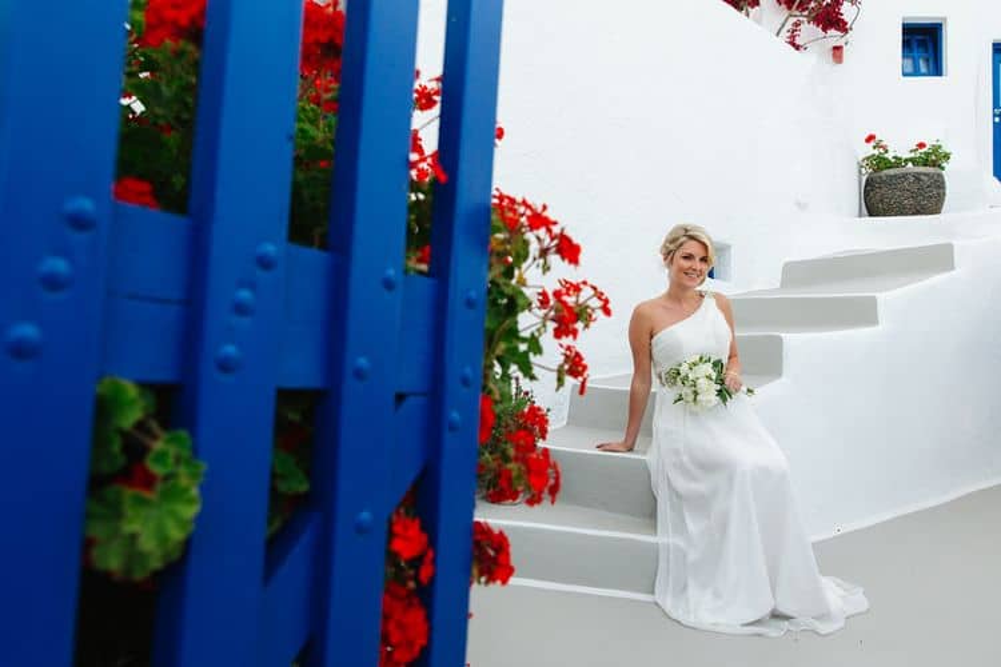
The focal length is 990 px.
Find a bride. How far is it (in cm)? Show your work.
Pixel: (718, 474)
Edges: (666, 238), (766, 634)
Apparent span = √((766 − 666)² + (634 − 238)²) = 408 px
Actual span ≈ 129.1 cm
Depth = focal length × actual span / apparent span = 990 × 129.1 / 408 = 313.3 cm
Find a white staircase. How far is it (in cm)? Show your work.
Pixel: (621, 483)
Edges: (517, 571), (949, 243)
Apparent span = √((949 − 517)² + (571 − 243)²) = 542 px
Actual span ≈ 194.2 cm
Depth = focal length × actual span / apparent span = 990 × 194.2 / 542 = 354.7 cm
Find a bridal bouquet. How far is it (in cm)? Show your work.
Pixel: (700, 382)
Edges: (658, 374), (753, 394)
Apparent span = √((753 − 658)² + (394 − 374)²) = 97 px
Actual span ≈ 31.6 cm
Depth = focal length × actual span / apparent span = 990 × 31.6 / 97 = 322.5 cm
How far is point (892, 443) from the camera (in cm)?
431.0
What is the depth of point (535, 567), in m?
3.259
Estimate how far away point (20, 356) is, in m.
1.422
